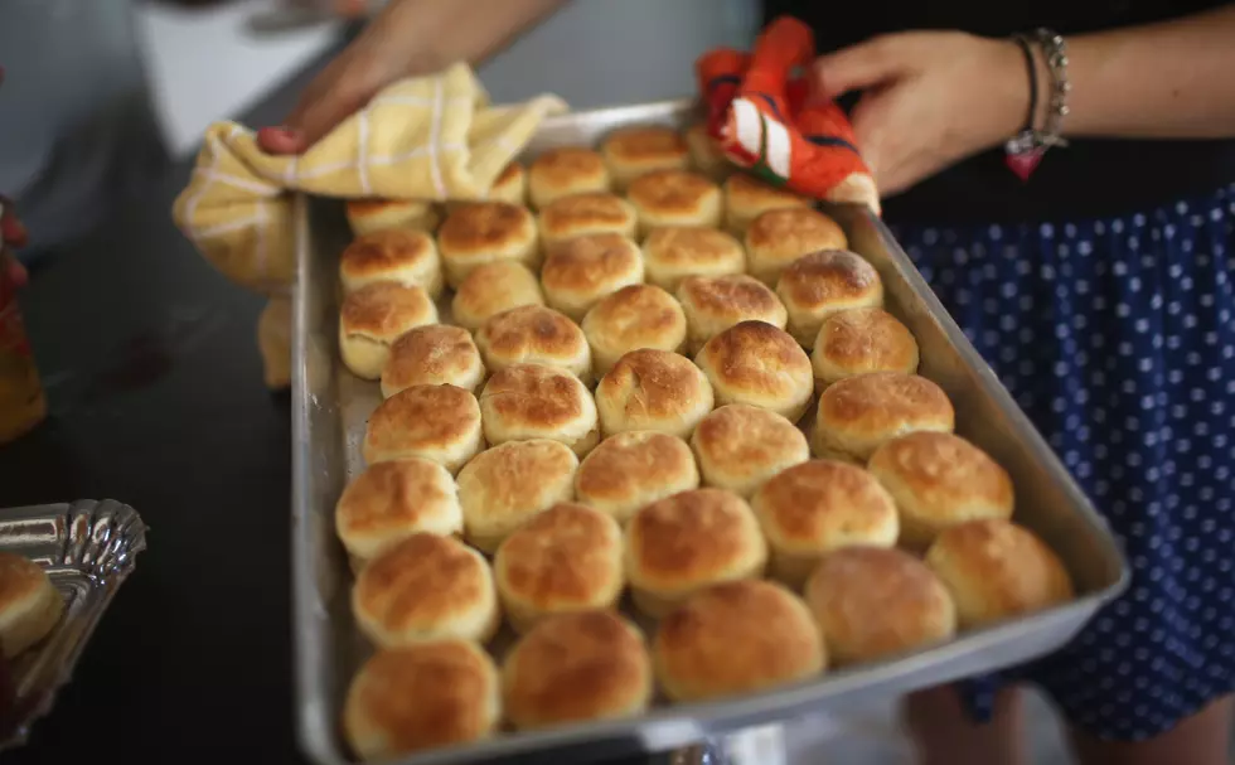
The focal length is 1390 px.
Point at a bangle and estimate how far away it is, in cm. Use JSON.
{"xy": [1056, 112], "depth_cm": 75.1}
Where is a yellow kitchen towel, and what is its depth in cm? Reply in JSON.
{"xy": [350, 166], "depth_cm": 79.7}
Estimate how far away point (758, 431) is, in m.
0.642
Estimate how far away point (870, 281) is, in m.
0.720
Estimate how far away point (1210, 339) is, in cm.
80.6
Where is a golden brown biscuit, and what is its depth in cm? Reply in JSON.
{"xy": [736, 643], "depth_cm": 54.8}
